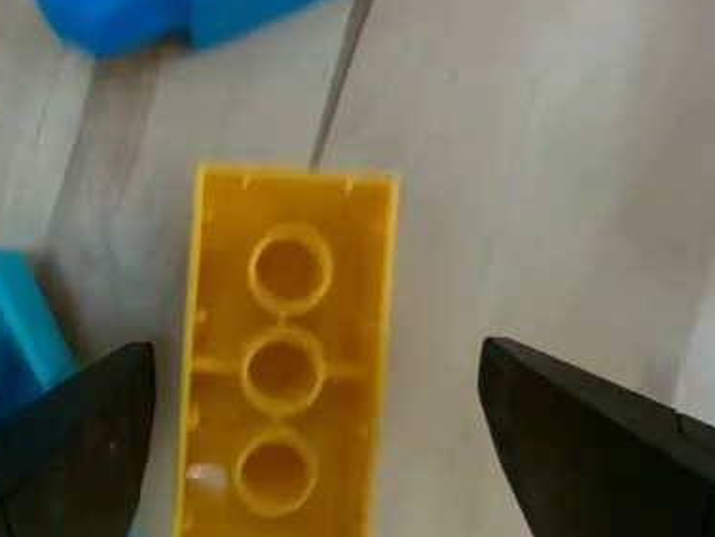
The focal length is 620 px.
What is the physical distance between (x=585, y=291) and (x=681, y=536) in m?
0.072

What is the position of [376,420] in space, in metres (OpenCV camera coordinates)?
(0.003, 0.024, 0.100)

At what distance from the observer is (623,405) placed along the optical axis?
0.272 feet

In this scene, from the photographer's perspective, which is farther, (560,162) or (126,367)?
(560,162)

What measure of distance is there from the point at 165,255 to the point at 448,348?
0.193 feet

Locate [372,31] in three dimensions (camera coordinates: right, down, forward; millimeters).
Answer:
(3, -46, 122)

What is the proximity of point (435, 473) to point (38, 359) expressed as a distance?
80 mm

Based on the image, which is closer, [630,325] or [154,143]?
[154,143]

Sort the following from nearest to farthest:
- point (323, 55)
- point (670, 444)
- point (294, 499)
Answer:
point (670, 444) < point (294, 499) < point (323, 55)

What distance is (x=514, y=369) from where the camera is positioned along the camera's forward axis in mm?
98

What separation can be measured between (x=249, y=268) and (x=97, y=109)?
0.046 m

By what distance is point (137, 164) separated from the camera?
0.367 feet

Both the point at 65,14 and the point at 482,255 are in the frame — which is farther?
the point at 482,255

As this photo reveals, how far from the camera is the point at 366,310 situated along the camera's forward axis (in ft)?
0.332

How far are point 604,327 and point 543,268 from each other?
1.8cm

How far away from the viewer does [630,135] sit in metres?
0.136

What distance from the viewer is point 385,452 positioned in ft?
0.411

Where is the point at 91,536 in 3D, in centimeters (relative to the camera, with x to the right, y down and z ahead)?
(-3.4, 3.4, 7.4)

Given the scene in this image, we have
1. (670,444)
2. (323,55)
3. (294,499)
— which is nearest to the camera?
(670,444)

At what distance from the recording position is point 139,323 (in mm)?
113

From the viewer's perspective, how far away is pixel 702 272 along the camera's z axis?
0.463ft

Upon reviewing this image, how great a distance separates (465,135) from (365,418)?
0.199ft

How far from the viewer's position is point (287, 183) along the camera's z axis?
9.7 centimetres
